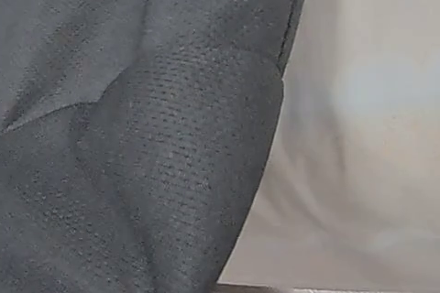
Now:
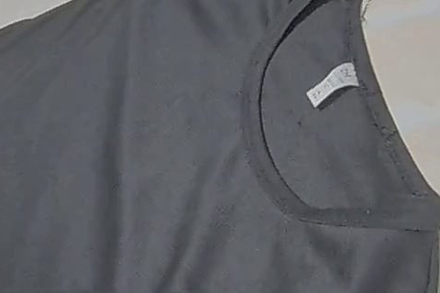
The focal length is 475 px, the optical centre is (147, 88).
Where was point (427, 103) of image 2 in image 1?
out of view
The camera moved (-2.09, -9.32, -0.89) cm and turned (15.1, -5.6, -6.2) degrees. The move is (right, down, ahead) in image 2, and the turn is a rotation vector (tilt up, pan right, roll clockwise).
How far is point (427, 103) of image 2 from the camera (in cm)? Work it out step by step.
Match in image 1: out of view, so can't triangulate
Estimated depth ≈ 22.5 cm
